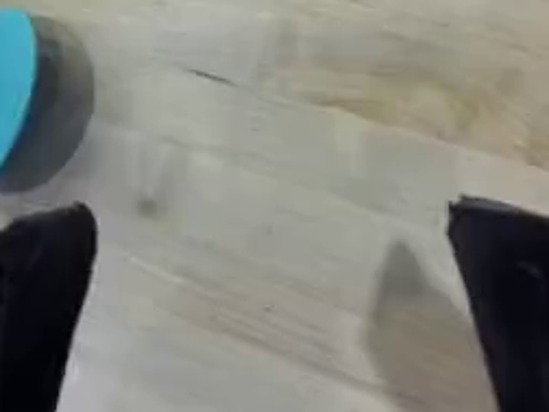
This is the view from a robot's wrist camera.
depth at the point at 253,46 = 45.4 cm
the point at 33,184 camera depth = 49.3 cm
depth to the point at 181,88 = 46.6 cm
